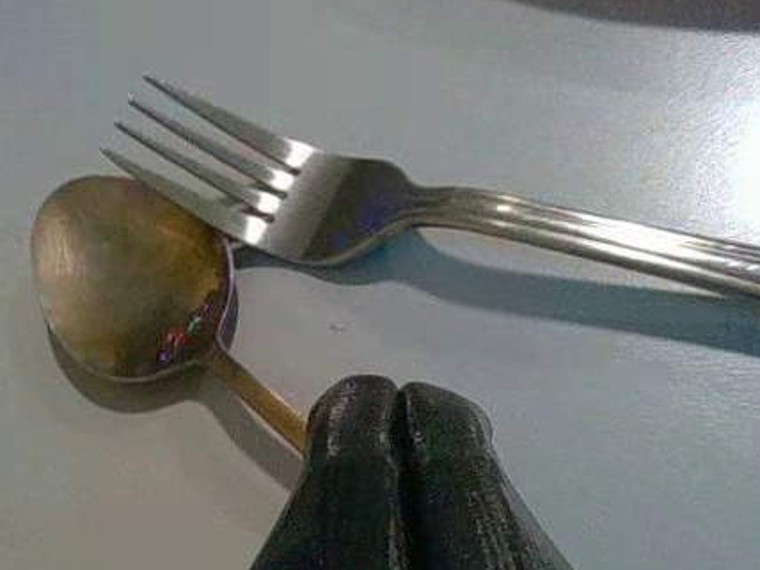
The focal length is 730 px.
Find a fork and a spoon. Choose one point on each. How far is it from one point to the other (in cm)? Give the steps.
Fork: pixel (304, 203), depth ≈ 14.0 cm
Spoon: pixel (135, 286), depth ≈ 14.3 cm
Difference across the image ≈ 3.7 cm
Depth difference = 14.3 − 14.0 = 0.3 cm
Total distance = √(difference across the image² + depth difference²) = √(3.7² + 0.3²) = 3.7 cm
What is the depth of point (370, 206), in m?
0.134
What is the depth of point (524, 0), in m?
0.144
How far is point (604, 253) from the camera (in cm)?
11.3
